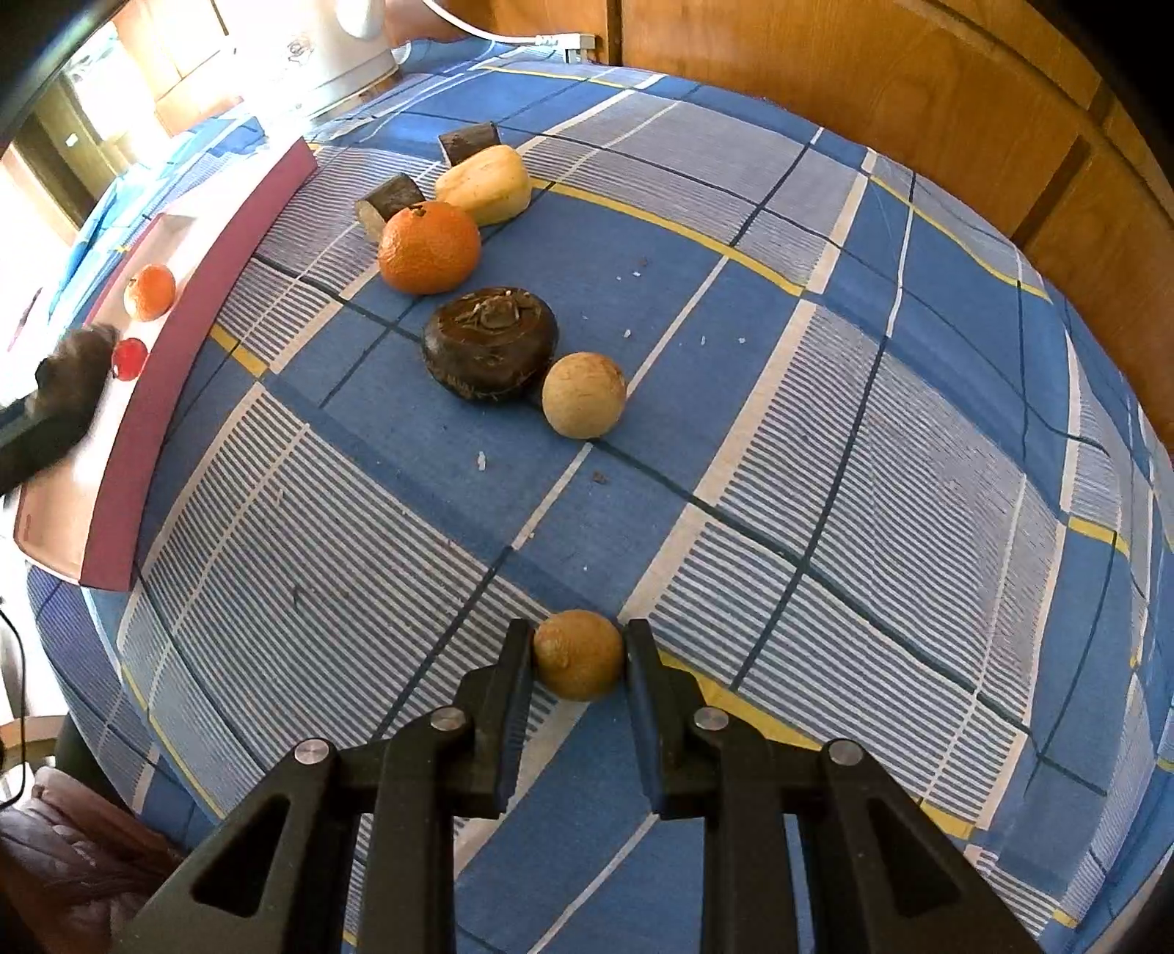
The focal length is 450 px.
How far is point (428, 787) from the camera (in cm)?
6.0
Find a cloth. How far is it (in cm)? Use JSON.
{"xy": [844, 478], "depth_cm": 13.5}
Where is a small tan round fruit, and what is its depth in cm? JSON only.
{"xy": [579, 645], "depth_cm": 10.9}
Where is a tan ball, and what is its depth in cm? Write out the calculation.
Pixel: (585, 395)
Opposite edges: (583, 352), (583, 440)
Size in the image = 440 - 352 = 88 px
True size ≈ 2.6 cm
Depth = focal length * true size / size in the image = 450 * 2.6 / 88 = 13.3 cm
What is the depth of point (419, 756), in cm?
6.6
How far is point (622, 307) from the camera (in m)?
0.158
